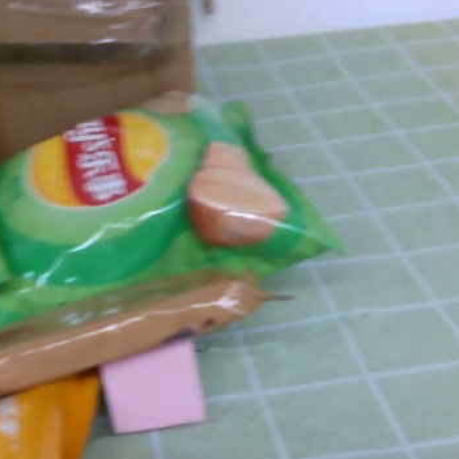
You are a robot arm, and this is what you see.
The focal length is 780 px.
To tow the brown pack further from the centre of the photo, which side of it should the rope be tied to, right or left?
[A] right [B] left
B
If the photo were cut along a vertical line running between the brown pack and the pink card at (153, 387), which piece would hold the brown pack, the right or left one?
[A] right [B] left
B
